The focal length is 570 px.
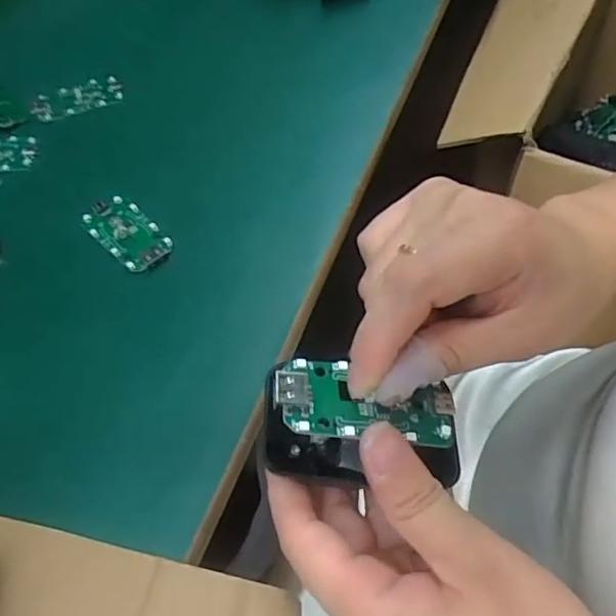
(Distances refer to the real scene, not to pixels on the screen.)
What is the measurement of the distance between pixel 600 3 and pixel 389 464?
2.035 ft

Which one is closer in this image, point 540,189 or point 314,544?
point 314,544

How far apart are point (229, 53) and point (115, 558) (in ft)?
1.259

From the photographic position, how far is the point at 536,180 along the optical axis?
0.488 metres

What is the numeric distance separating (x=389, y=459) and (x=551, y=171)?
15.10 inches

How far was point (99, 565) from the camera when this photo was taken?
230mm

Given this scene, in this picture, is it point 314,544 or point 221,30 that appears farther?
point 221,30

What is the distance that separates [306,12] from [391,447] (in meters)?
0.404

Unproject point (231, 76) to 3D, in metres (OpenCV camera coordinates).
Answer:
(-0.062, -0.190, 0.467)

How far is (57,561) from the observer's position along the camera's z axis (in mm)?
231

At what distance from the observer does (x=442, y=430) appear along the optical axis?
0.199m

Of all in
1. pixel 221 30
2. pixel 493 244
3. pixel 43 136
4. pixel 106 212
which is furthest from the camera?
pixel 221 30

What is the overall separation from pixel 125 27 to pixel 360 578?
44.0 cm

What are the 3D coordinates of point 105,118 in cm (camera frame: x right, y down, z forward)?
(-14.4, -13.5, 40.6)

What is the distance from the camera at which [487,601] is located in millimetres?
155

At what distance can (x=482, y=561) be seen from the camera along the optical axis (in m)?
0.164

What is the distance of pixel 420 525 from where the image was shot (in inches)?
6.84

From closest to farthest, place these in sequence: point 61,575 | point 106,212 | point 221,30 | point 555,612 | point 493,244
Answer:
point 555,612 < point 493,244 < point 61,575 < point 106,212 < point 221,30

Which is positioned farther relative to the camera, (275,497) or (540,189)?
(540,189)

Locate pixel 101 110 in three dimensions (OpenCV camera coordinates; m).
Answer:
(-0.145, -0.139, 0.401)

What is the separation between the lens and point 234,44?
0.459 meters

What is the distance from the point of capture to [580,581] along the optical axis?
242mm

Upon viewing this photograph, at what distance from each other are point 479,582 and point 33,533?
0.593 ft
